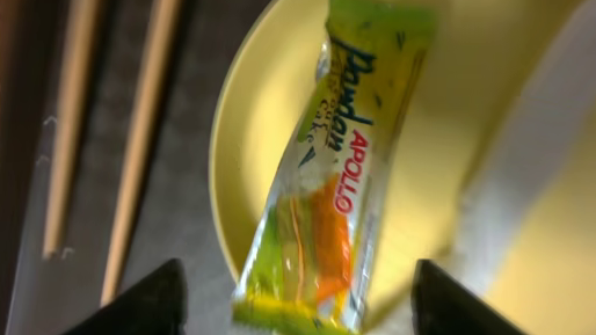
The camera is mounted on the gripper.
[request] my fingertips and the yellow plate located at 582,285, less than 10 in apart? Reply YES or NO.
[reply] YES
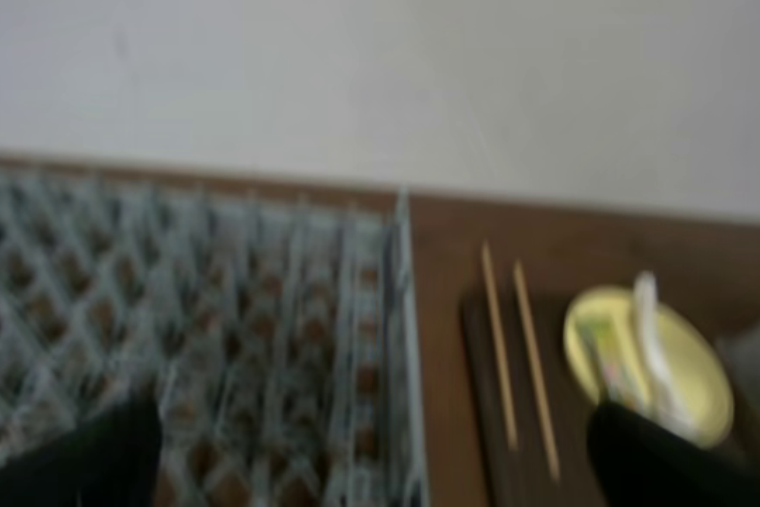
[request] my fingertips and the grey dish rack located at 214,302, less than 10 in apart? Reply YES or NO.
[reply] NO
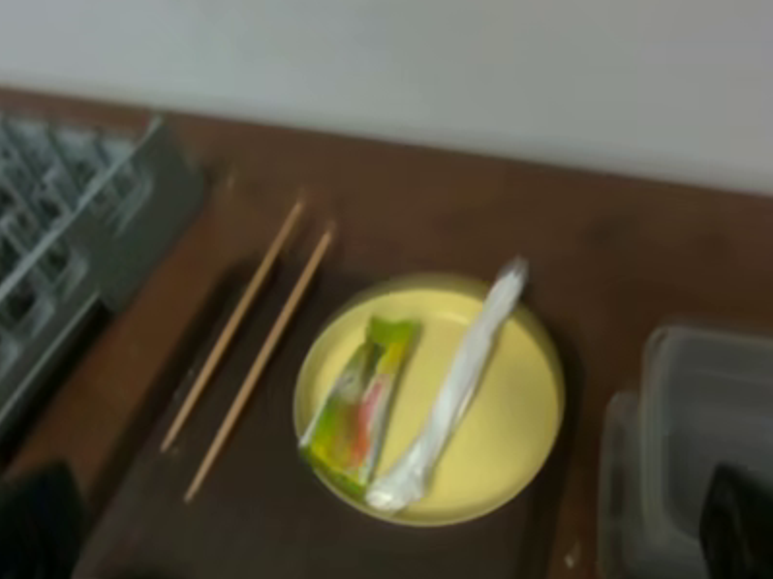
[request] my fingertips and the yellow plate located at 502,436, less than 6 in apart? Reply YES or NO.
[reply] NO
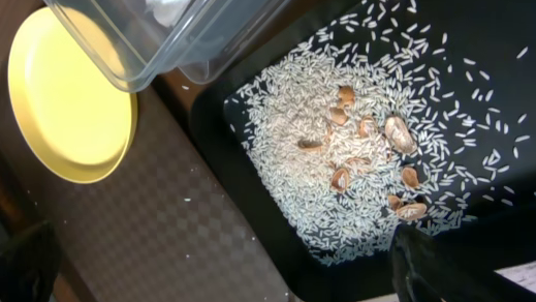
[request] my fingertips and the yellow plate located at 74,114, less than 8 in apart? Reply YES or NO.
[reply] NO
